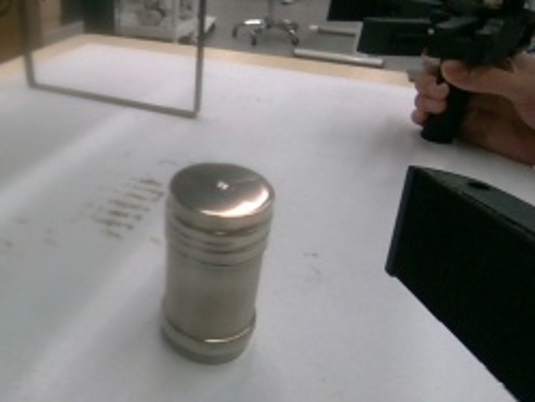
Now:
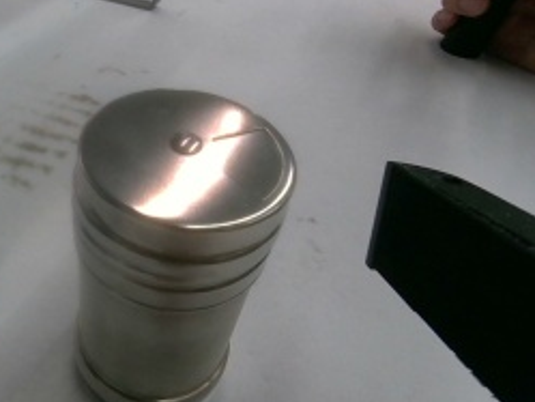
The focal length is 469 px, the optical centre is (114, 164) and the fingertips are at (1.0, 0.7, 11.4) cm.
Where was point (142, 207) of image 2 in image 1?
[202, 210]
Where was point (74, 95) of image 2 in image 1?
[142, 179]
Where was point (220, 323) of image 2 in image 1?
[245, 279]
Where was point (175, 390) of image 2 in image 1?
[224, 332]
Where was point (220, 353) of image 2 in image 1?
[249, 311]
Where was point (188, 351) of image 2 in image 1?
[229, 299]
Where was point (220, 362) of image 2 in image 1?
[250, 320]
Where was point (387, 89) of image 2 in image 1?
[376, 167]
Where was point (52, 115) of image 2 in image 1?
[129, 192]
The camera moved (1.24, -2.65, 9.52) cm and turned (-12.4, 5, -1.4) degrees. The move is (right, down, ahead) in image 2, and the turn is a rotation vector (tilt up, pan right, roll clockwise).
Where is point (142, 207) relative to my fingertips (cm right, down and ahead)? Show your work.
In image 1: (202, 210)
Lens distortion: small
Without the rotation = (202, 210) rotated by (12.4, -5, 1.4) degrees = (160, 110)
Shift in y = 110 - 207 = -97 px
Pixels from centre = 110 - 164 = -54 px
Depth = (focal length * move down - pixels from centre * move ahead) / shift = (469 * (-2.65) - (-54) * 9.52) / (-97) = (-1242.85 - (-514.08)) / (-97) = -728.77 / (-97) = 7.5 cm
Right of the camera = (x - centre x) * depth / focal length = (142 - 114) * 7.5 / 469 = 0.4 cm
Down from the camera = (y - centre y) * depth / focal length = (207 - 164) * 7.5 / 469 = 0.7 cm
From the fingertips = (right, down, depth) - fingertips = (0.4, 0.7, 7.5) - (1.0, 0.7, 11.4) = (-0.6, 0.0, -3.9) cm
Is that point where the fingertips would close? maybe
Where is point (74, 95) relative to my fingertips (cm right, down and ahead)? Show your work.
In image 1: (142, 179)
Lens distortion: small
Without the rotation = (142, 179) rotated by (12.4, -5, 1.4) degrees = (102, 77)
Shift in x = 102 - 74 = 28 px
Pixels from centre = 102 - 114 = -12 px
Depth = (focal length * move right - pixels from centre * move ahead) / shift = (469 * 1.24 - (-12) * 9.52) / 28 = (581.56 - (-114.24)) / 28 = 695.8 / 28 = 24.8 cm
Right of the camera = (x - centre x) * depth / focal length = (74 - 114) * 24.8 / 469 = -2.1 cm
Down from the camera = (y - centre y) * depth / focal length = (95 - 164) * 24.8 / 469 = -3.6 cm
From the fingertips = (right, down, depth) - fingertips = (-2.1, -3.6, 24.8) - (1.0, 0.7, 11.4) = (-3.1, -4.3, 13.4) cm
Is that point where the fingertips would close? no
